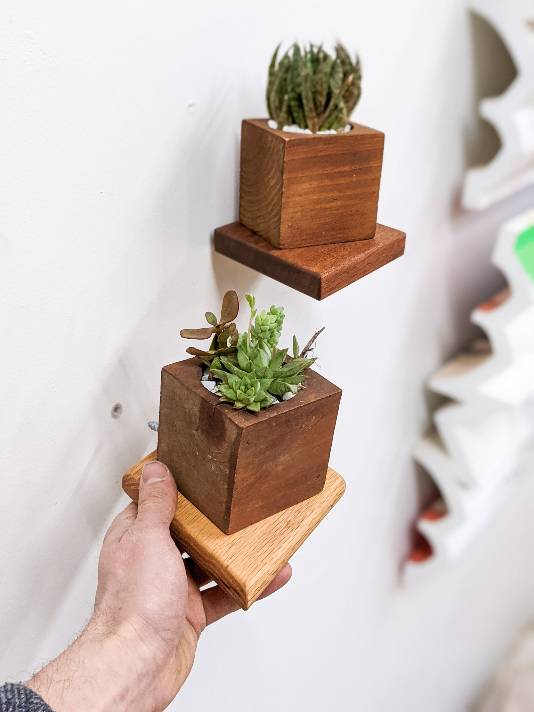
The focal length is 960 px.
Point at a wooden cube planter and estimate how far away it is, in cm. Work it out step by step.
Position in the image: (244, 448)
Edges: (159, 436), (328, 458)
Apparent span = sqrt((328 - 159)^2 + (458 - 436)^2) = 170 px
True span ≈ 10.2 cm
Distance from the camera = focal length * true span / apparent span = 960 * 10.2 / 170 = 57.6 cm
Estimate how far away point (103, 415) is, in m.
0.623
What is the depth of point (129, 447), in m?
0.655
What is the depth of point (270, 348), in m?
0.568
